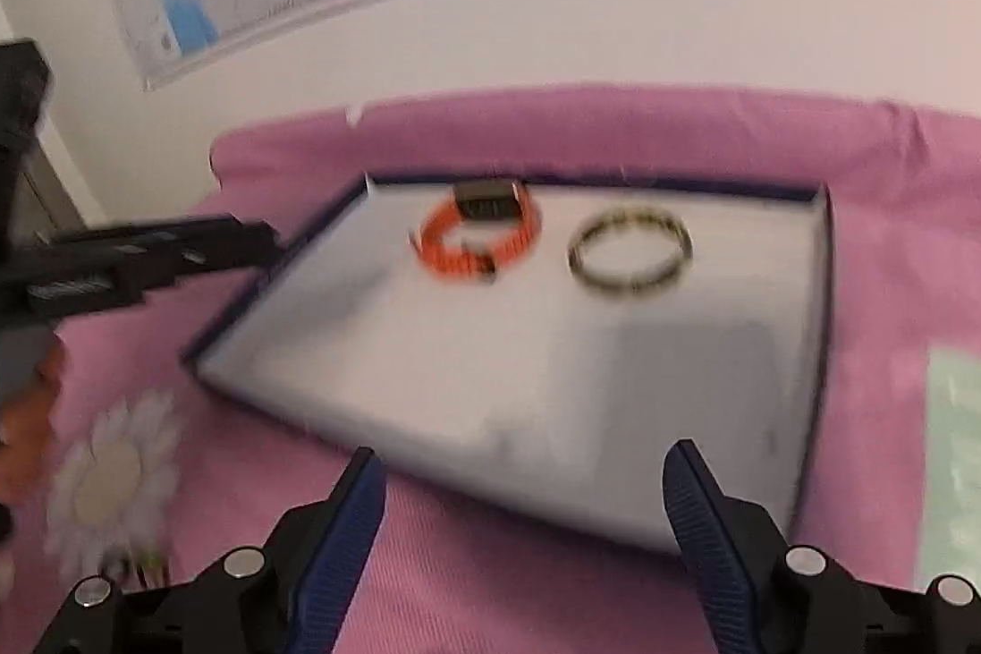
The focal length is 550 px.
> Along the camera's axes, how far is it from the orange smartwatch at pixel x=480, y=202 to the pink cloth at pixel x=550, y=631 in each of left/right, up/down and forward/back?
Right 33 mm, down 167 mm, back 164 mm.
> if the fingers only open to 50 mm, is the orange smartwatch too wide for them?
Yes.
